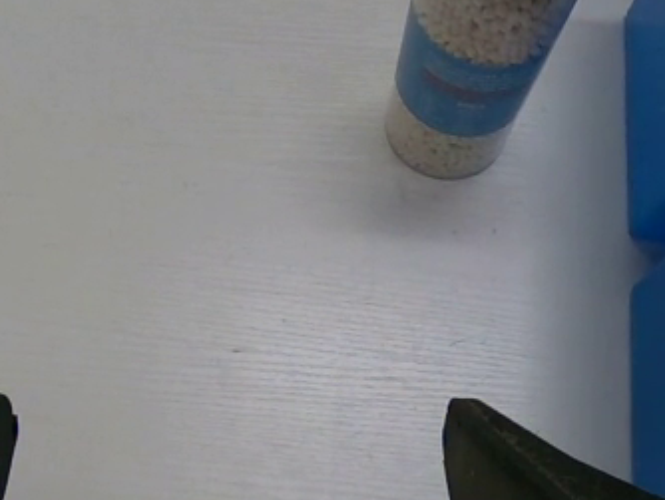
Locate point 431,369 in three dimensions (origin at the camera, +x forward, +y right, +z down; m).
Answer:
(0.350, 0.043, 0.053)

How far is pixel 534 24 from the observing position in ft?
0.95

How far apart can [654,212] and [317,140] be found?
156 mm

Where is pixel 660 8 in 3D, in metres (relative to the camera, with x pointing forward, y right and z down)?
(0.375, 0.145, -0.106)

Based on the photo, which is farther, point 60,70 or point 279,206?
point 60,70

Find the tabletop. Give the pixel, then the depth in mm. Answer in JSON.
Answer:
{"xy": [88, 200], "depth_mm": 374}

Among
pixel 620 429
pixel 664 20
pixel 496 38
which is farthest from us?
pixel 664 20

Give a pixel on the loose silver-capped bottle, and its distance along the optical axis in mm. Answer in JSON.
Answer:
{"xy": [500, 10], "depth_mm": 281}

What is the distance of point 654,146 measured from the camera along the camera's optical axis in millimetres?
362

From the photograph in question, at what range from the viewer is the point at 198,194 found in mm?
378

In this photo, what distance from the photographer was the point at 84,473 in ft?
1.06

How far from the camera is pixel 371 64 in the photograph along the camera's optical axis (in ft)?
1.35

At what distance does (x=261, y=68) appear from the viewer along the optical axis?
0.41m

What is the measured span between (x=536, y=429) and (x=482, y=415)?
0.23 metres

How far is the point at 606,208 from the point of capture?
0.39 m

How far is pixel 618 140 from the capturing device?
402 millimetres

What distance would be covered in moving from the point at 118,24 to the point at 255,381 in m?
0.21

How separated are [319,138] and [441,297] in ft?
0.33
